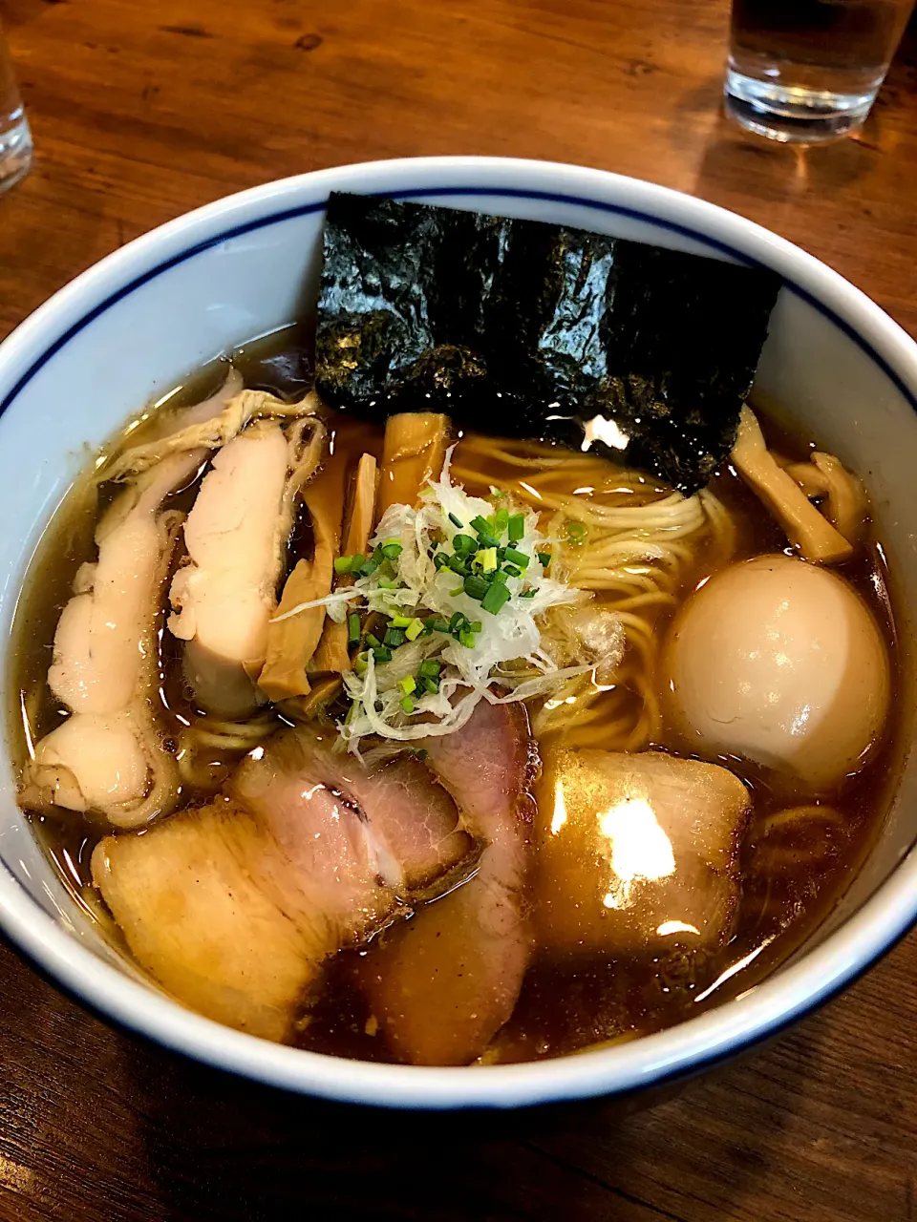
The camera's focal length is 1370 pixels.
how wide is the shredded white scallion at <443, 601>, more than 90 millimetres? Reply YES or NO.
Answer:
NO
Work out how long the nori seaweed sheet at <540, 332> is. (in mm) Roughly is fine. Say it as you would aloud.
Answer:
Ninety-six millimetres
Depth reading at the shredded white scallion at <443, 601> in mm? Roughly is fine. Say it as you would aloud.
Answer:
Two hundred sixty millimetres
